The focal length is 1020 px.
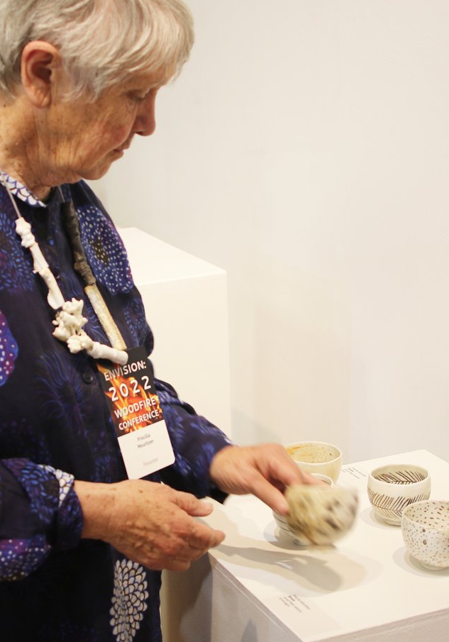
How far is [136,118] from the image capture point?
1108 millimetres

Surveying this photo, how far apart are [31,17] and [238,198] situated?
1612 millimetres

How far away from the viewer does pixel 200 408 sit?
2.28 metres

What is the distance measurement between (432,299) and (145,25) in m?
0.97

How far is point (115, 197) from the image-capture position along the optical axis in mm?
3676

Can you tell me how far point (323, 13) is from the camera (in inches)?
81.7

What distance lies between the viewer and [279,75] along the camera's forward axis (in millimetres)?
2297

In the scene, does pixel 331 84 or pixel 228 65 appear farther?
pixel 228 65

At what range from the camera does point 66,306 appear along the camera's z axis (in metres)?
1.10

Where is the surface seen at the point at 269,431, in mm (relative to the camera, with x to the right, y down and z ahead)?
(113, 281, 2590)

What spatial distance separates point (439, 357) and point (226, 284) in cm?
66

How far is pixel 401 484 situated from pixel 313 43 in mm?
1062

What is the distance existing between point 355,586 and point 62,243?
0.56 metres

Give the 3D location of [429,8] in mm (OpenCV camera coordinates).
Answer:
(348, -532, 1737)

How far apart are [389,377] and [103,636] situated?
0.98 meters

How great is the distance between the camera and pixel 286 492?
1298mm

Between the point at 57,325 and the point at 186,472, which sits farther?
the point at 186,472

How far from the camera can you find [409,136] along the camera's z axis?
1836 mm

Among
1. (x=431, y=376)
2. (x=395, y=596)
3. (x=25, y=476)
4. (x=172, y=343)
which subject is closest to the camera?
(x=25, y=476)

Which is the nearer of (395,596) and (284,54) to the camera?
(395,596)

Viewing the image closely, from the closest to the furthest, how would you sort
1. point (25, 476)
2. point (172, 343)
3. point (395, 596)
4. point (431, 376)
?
point (25, 476), point (395, 596), point (431, 376), point (172, 343)

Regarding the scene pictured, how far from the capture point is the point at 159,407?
1.24 metres

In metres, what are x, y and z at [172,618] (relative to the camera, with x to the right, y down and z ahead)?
(-0.08, 0.46, 1.58)
